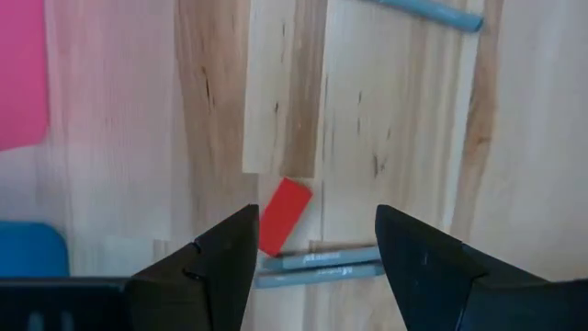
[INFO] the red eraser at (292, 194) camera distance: 0.181 m
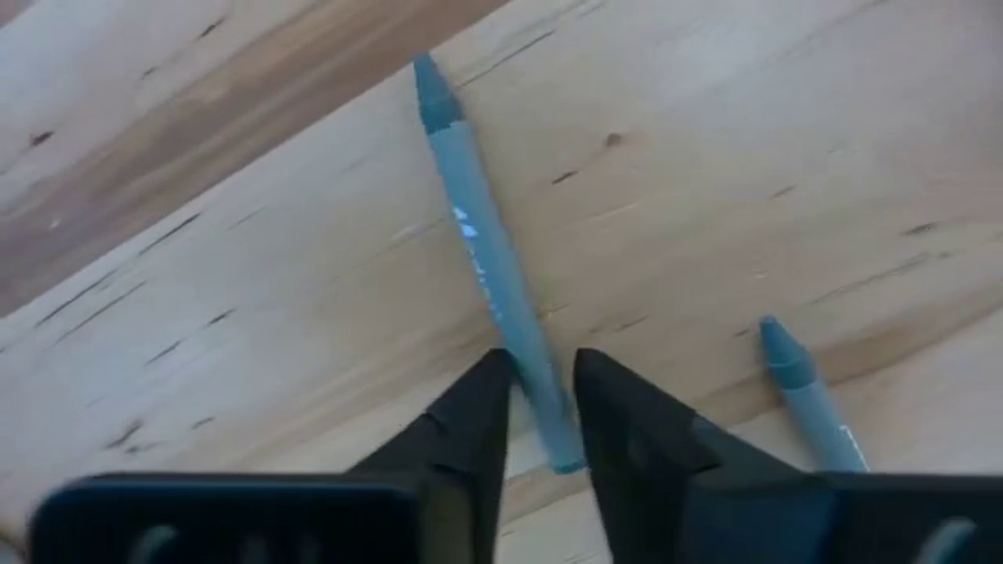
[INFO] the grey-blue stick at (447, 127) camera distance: 0.092 m
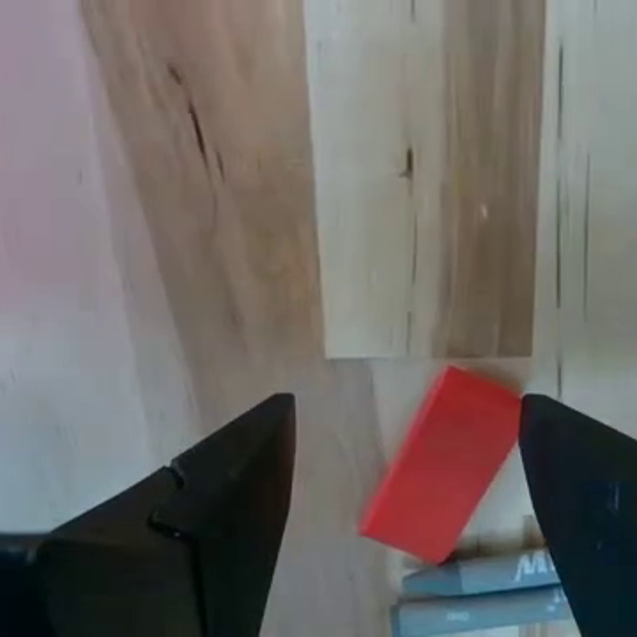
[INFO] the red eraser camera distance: 0.124 m
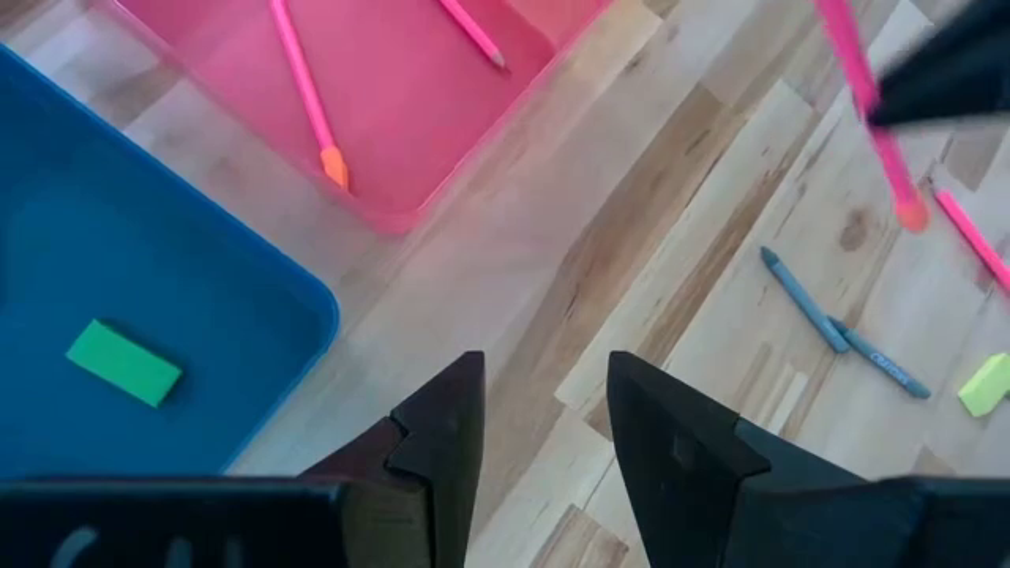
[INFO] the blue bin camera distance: 0.252 m
